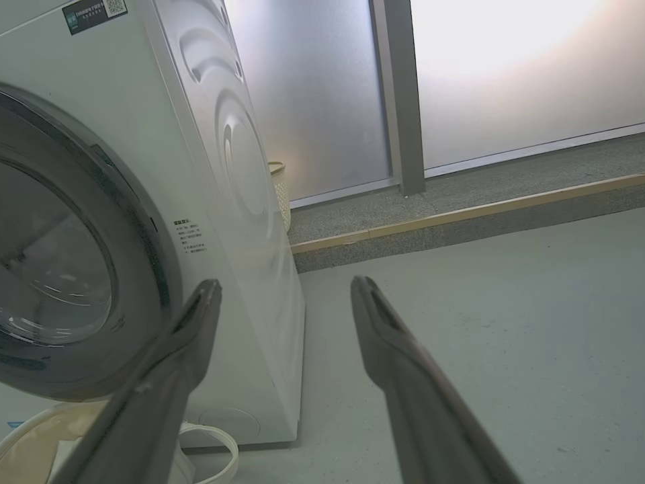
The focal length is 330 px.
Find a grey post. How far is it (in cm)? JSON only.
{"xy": [398, 94], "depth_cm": 112.2}
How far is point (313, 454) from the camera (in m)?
0.596
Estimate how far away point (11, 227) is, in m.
0.485
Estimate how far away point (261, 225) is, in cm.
63.2
